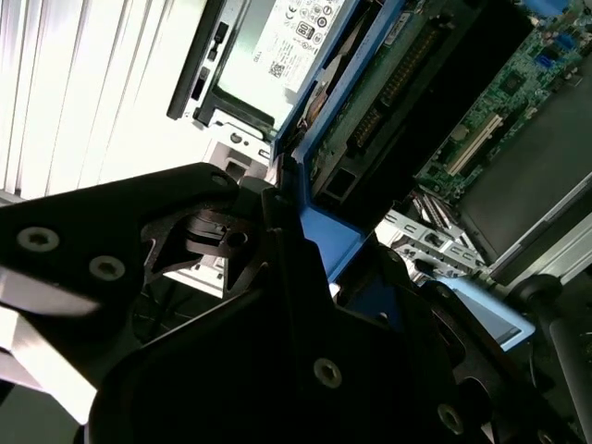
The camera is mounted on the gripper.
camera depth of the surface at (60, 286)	6.1 cm.
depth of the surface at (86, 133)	47.8 cm.
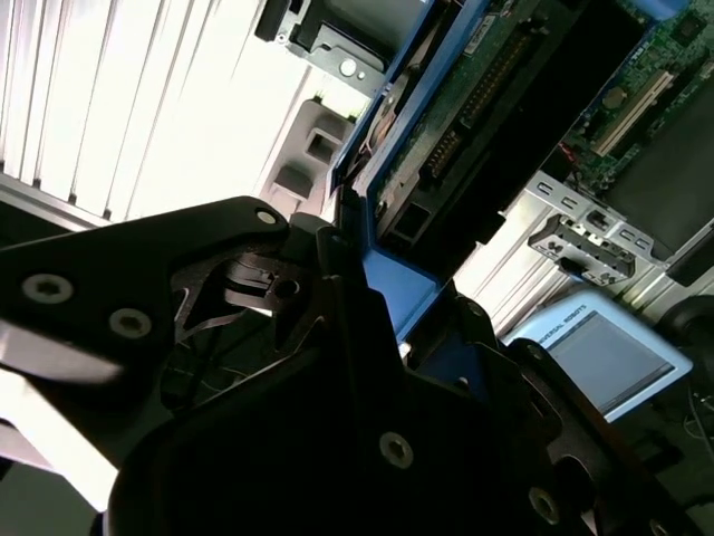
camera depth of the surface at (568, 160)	30.0 cm.
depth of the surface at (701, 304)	55.4 cm.
